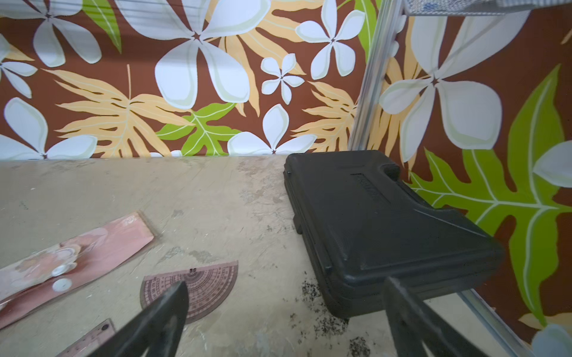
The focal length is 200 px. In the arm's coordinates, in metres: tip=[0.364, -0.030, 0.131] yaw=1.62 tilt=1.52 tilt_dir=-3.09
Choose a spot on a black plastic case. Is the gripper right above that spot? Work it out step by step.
Black plastic case: at (386, 222)
Going straight down, the gripper lands: below the image
Offset right in the image ≈ 0.114 m
Offset up in the image ≈ 0.114 m
Image right, in the arm's axes = (cos(yaw), sin(yaw)) = (cos(1.62), sin(1.62)) = (-0.049, 0.999)
Image up, in the arm's axes = (-sin(yaw), cos(yaw)) = (-0.999, -0.049)
Move = offset right × image right + offset up × image up = 0.114 × (-0.049, 0.999) + 0.114 × (-0.999, -0.049) = (-0.119, 0.108) m
Target = tip + move = (0.364, -0.030) + (-0.119, 0.108) = (0.245, 0.078) m
Length of the move = √((-0.119)² + 0.108²) = 0.161 m
Lined up (within 0.02 m)? 0.161 ≥ 0.02, so no
